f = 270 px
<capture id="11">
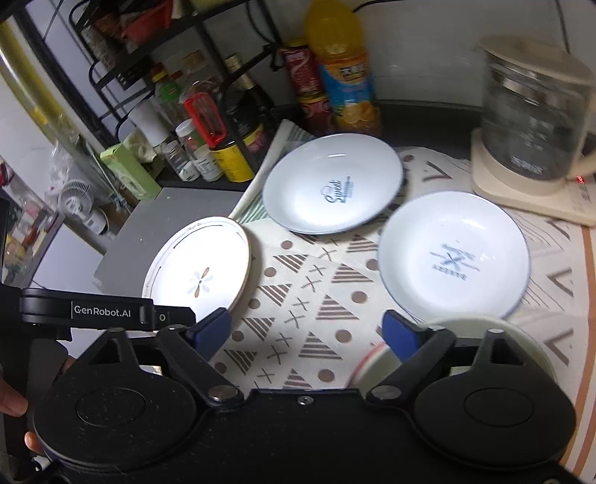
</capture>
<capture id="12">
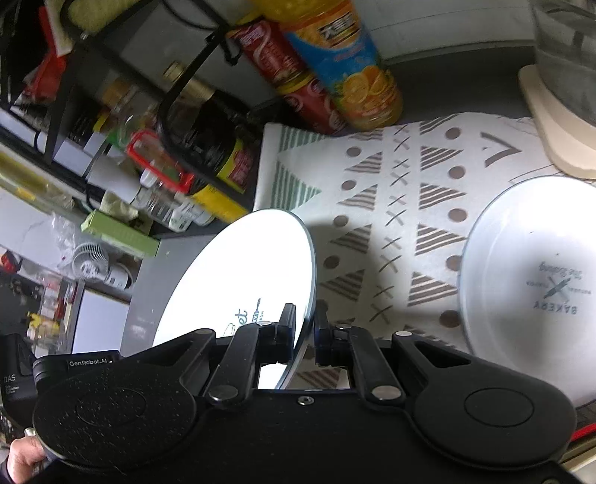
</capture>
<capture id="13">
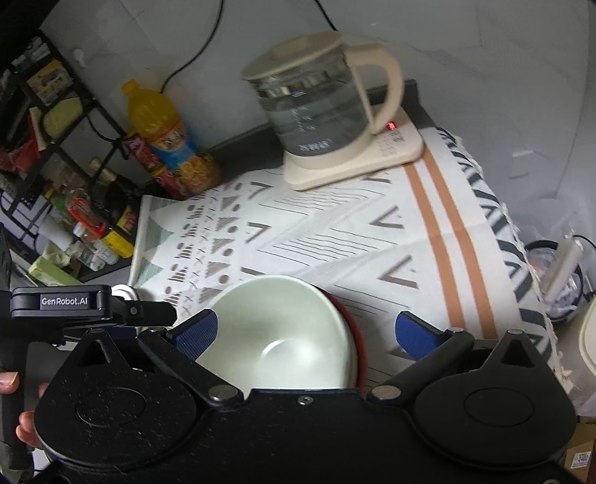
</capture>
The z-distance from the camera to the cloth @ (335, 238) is 35.4 centimetres.
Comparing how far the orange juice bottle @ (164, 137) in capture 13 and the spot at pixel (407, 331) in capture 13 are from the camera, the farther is the orange juice bottle @ (164, 137) in capture 13.
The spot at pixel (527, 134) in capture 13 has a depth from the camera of 50.8 centimetres.
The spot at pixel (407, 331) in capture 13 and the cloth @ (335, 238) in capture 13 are 24.2 centimetres apart.
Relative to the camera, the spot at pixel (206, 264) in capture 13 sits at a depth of 42.3 centimetres.
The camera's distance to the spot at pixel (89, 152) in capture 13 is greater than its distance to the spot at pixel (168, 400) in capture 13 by 44.8 centimetres.
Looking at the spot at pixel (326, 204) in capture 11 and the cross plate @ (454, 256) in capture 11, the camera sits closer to the cross plate @ (454, 256) in capture 11.
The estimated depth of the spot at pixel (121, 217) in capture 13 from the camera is 46.1 centimetres.
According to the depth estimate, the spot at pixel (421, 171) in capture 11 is 36.1 centimetres from the camera.
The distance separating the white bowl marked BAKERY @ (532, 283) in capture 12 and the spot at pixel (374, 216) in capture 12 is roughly 16.2 centimetres.
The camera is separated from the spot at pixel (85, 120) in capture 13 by 42.9 centimetres.
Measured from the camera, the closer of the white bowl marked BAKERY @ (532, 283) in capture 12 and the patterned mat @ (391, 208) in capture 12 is the white bowl marked BAKERY.
